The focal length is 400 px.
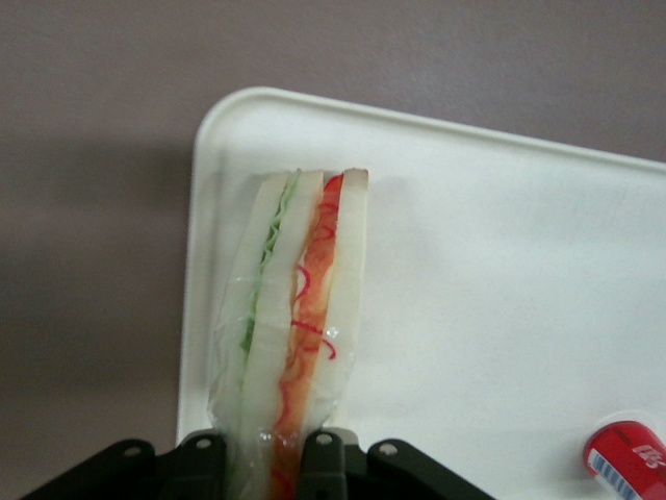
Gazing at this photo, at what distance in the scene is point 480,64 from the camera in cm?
20.6

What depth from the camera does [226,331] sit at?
0.128 meters

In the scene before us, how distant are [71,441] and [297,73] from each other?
25.4 cm

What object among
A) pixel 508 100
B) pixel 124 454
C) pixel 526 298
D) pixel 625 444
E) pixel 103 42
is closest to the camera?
pixel 124 454

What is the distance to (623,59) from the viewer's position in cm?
21.3

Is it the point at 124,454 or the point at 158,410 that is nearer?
the point at 124,454

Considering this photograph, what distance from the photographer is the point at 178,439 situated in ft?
0.805

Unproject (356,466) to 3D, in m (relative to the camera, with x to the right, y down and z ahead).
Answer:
(0.005, 0.055, 0.106)

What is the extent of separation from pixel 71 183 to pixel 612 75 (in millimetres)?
290

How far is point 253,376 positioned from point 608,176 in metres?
0.226

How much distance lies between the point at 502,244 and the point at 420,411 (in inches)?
4.63

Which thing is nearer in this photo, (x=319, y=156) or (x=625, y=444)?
(x=319, y=156)

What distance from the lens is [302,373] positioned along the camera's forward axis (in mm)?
118

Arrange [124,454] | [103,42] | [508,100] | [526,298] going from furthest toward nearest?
[526,298] > [508,100] > [103,42] > [124,454]

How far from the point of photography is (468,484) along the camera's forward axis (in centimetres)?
9.4

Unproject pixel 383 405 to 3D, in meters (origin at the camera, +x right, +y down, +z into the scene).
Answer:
(0.030, 0.095, 0.255)

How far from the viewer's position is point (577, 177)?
0.227 meters

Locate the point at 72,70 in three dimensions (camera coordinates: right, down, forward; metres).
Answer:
(-0.127, -0.089, 0.194)

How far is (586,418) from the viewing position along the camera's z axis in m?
0.272

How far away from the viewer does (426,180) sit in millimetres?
220

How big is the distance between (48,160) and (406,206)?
18.7cm

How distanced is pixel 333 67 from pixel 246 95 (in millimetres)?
46

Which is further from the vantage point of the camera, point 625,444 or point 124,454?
point 625,444
